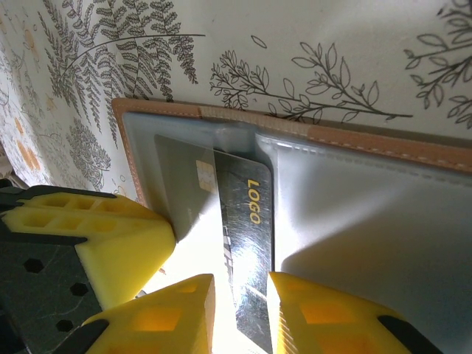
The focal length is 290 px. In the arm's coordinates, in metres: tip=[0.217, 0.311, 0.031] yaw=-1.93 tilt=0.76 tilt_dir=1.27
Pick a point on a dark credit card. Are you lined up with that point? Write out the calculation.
Dark credit card: at (250, 222)
Going straight down, the gripper lands at: (261, 269)
Gap right in the image ≈ -0.005 m
Gap up in the image ≈ 0.018 m
Image right, in the arm's axes = (cos(yaw), sin(yaw)) = (cos(-1.93), sin(-1.93)) = (-0.352, -0.936)
Image up, in the arm's axes = (-sin(yaw), cos(yaw)) = (0.936, -0.352)
Move = gap right · image right + gap up · image up = -0.005 · (-0.352, -0.936) + 0.018 · (0.936, -0.352) = (0.019, -0.002) m
Target = tip + move = (0.217, 0.311) + (0.019, -0.002) = (0.236, 0.309) m
Length of the move = √(0.019² + (-0.002)²) = 0.019 m
Lined up (within 0.02 m)? 0.019 < 0.02, so yes
